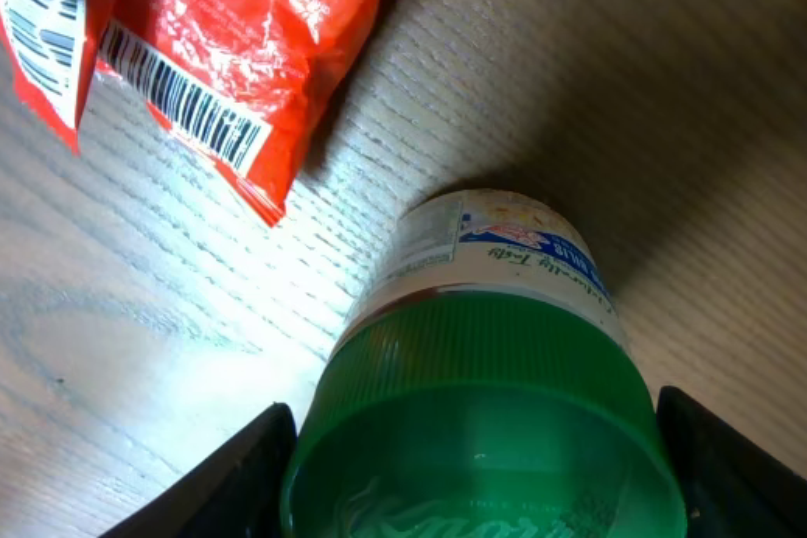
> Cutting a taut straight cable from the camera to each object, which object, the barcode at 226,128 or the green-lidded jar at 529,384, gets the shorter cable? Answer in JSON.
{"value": "the green-lidded jar"}
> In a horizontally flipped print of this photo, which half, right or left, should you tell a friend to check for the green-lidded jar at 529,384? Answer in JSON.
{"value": "left"}
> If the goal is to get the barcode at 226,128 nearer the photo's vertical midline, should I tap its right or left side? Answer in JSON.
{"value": "left"}
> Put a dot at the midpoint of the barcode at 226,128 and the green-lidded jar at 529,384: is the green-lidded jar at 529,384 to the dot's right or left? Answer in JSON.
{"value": "right"}
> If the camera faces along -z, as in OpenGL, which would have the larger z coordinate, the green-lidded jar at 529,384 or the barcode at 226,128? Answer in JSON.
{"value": "the green-lidded jar"}
